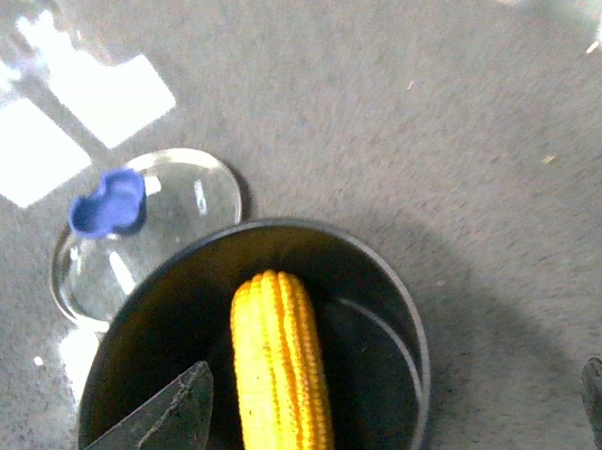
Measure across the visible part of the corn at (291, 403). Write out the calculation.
True size ≈ 4.9 cm
Endpoints: (239, 411), (329, 399)
Size in the image = √((329 − 239)² + (411 − 399)²) = 91 px
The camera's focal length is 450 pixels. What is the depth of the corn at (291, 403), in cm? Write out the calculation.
Depth = focal length × true size ÷ size in the image = 450 × 4.9 ÷ 91 = 24.2 cm
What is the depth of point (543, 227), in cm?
31.8
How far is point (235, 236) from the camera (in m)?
0.251
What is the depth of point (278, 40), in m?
0.490
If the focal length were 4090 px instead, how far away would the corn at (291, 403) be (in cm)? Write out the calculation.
Depth = focal length × true size ÷ size in the image = 4090 × 4.9 ÷ 91 = 220.2 cm
